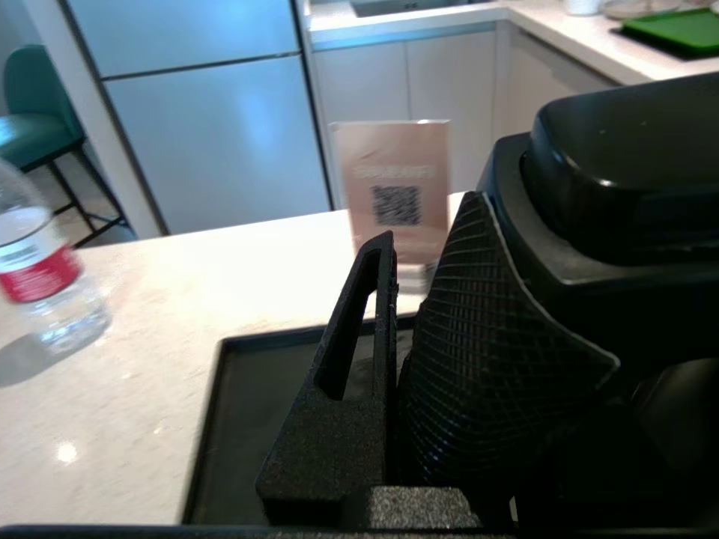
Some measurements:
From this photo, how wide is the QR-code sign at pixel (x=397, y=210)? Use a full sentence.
For the QR-code sign at pixel (x=397, y=210), the width is 44 mm.
